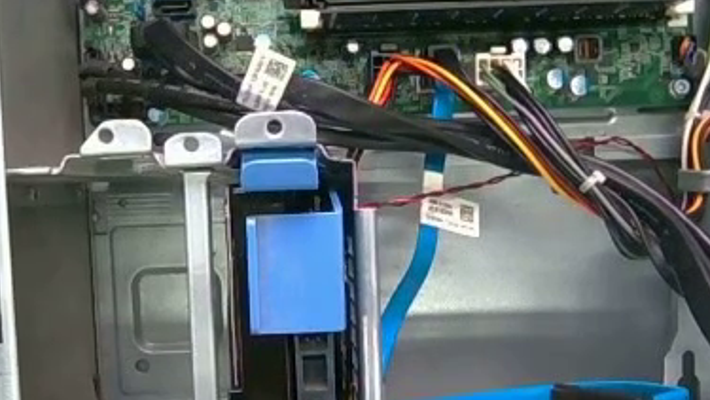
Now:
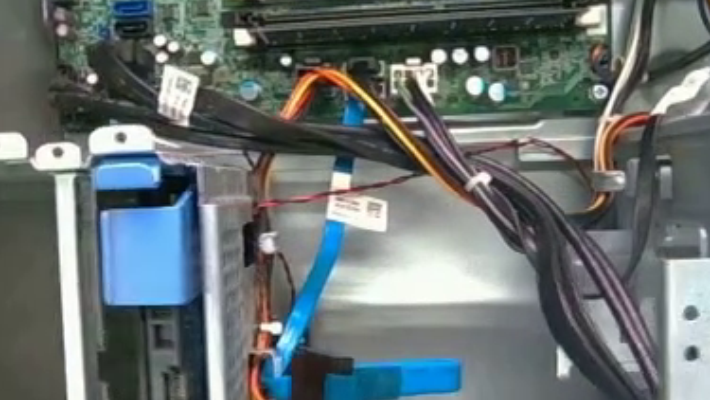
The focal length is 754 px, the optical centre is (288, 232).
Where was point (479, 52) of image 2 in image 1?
[563, 42]
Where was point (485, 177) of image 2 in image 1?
[600, 176]
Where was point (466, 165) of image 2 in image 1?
[581, 164]
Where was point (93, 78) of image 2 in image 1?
[131, 63]
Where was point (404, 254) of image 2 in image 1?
[466, 262]
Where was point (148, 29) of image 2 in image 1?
[192, 9]
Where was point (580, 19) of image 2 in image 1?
[673, 8]
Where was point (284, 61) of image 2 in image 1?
[351, 48]
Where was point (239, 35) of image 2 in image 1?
[307, 16]
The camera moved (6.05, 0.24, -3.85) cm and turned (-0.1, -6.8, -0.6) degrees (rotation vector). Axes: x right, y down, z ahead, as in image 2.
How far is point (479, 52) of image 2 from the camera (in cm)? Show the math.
Same point in image 1: (563, 42)
Lens distortion: small
With the camera's turn undone = (563, 42) rotated by (0.1, 6.8, 0.6) degrees = (672, 34)
Shift in x = 672 − 479 = 193 px
Pixels from centre = 672 − 288 = 384 px
Depth = (focal length × move right − pixels from centre × move ahead) / shift = (754 × 6.05 − 384 × (-3.85)) / 193 = (4561.7 − (-1478.4)) / 193 = 6040.1 / 193 = 31.3 cm
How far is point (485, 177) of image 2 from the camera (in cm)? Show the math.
Same point in image 1: (600, 176)
Lens distortion: small
With the camera's turn undone = (600, 176) rotated by (0.1, 6.8, 0.6) degrees = (711, 175)
Shift in x = 711 − 485 = 226 px
Pixels from centre = 711 − 288 = 423 px
Depth = (focal length × move right − pixels from centre × move ahead) / shift = (754 × 6.05 − 423 × (-3.85)) / 226 = (4561.7 − (-1628.55)) / 226 = 6190.25 / 226 = 27.4 cm
